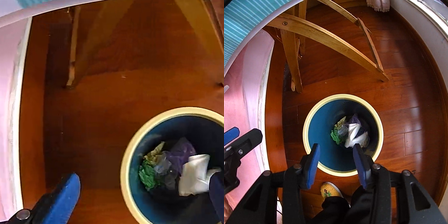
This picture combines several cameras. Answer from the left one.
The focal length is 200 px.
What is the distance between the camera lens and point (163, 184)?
0.486 metres

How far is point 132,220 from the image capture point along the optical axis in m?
0.519

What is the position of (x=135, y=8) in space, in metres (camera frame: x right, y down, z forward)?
(0.078, -0.401, 0.688)

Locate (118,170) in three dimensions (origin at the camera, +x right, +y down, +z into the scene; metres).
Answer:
(0.017, 0.171, 0.559)

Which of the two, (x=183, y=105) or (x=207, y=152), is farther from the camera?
(x=183, y=105)

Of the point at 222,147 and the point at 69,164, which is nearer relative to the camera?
the point at 222,147

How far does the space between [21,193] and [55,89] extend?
0.394 m

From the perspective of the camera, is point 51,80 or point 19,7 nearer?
point 19,7

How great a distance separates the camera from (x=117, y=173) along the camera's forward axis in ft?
1.831

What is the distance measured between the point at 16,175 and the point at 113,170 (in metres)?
0.307

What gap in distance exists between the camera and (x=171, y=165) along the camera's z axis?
18.79 inches

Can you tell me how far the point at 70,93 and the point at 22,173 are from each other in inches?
13.50

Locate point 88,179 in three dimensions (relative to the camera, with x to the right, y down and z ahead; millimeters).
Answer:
(-72, 197, 565)

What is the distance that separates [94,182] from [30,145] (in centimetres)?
24.7

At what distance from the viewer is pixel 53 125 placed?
0.619m

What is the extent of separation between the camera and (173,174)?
473 mm

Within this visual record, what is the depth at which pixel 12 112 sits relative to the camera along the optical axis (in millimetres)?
331

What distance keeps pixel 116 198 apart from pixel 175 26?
0.614 meters

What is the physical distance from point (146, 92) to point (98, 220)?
41.7 cm

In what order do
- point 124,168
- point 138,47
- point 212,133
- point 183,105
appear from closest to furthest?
point 124,168
point 212,133
point 183,105
point 138,47

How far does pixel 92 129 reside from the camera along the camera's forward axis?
0.597 meters

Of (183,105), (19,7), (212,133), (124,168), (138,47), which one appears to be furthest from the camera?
(138,47)

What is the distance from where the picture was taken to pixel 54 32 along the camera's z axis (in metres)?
0.708
